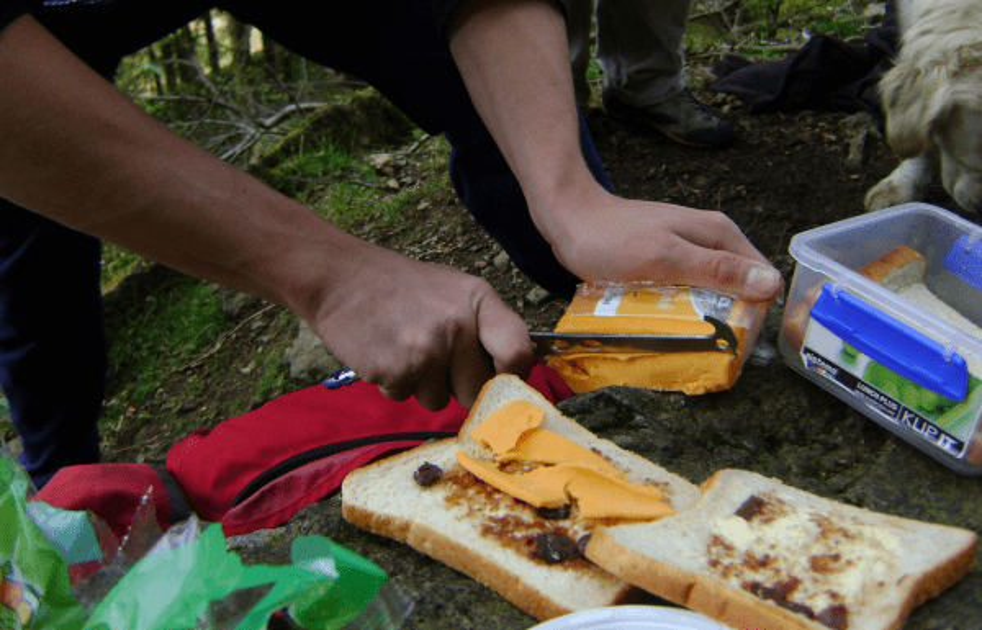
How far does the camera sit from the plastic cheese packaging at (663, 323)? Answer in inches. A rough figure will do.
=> 14 inches or so.
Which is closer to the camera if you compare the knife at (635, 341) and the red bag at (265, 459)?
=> the knife
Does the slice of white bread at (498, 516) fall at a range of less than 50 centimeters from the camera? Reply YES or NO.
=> YES
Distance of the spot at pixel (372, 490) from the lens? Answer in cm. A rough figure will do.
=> Roughly 35 centimeters from the viewpoint.
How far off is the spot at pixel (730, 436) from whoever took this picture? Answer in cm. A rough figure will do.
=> About 37 centimeters.
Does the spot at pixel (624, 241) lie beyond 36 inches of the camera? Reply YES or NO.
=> NO
